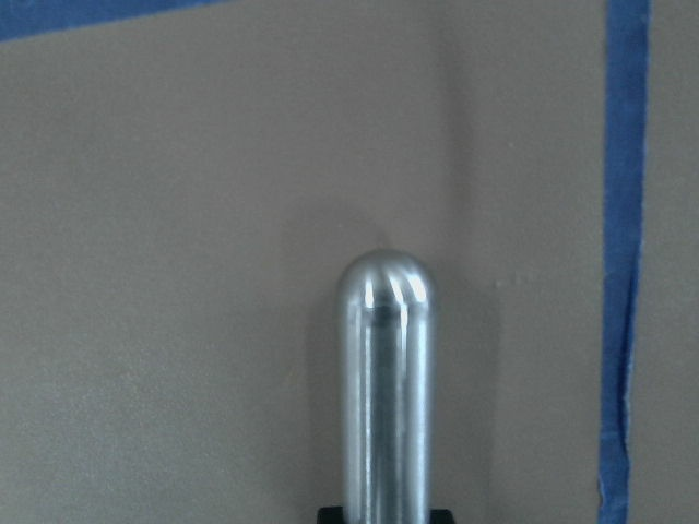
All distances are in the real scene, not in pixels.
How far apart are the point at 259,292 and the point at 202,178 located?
34 mm

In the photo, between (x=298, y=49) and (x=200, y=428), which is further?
(x=200, y=428)

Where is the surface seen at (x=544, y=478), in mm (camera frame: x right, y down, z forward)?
(62, 68, 162)

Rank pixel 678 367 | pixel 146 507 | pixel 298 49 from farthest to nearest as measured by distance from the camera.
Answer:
pixel 146 507 > pixel 678 367 > pixel 298 49

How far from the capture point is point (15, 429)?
0.523 ft

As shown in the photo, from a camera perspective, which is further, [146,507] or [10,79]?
[146,507]

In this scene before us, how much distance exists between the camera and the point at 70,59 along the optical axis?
120mm

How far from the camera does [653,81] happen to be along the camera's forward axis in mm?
120

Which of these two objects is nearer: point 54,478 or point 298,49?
point 298,49

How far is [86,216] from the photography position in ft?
0.440

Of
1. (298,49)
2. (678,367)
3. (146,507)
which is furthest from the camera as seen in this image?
(146,507)

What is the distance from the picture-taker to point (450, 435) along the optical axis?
15.6cm

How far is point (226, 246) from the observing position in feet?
0.447

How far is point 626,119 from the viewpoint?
0.123 meters

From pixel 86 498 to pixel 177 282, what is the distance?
8.8 cm

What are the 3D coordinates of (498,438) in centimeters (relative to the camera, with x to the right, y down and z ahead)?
(4.6, 5.3, 15.7)

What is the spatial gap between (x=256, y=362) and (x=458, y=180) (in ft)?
0.253

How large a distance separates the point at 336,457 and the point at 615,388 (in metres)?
0.087

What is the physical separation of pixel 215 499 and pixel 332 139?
0.123 meters

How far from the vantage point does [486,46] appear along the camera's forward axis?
0.386ft

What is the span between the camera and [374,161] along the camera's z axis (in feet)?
0.418

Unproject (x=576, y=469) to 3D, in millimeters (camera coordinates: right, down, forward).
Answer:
(72, 65, 160)

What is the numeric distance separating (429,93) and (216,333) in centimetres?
8.7
